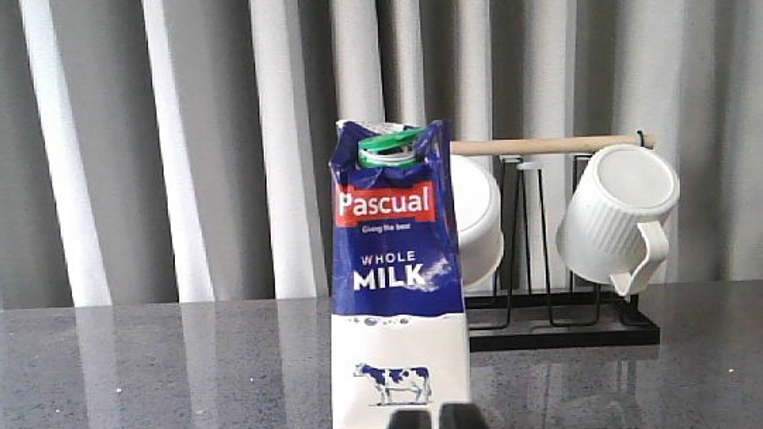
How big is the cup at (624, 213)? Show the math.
Real size: about 11.8 cm
Edges: (594, 281), (653, 152)
Size in the image = sqrt((653 - 594)^2 + (281 - 152)^2) = 142 px
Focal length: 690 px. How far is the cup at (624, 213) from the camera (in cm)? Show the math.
Distance from the camera = focal length * real size / size in the image = 690 * 11.8 / 142 = 57.3 cm
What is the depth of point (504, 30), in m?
0.737
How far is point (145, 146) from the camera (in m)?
0.761
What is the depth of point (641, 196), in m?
0.538
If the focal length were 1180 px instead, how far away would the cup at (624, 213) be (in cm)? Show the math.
Distance from the camera = focal length * real size / size in the image = 1180 * 11.8 / 142 = 98.1 cm
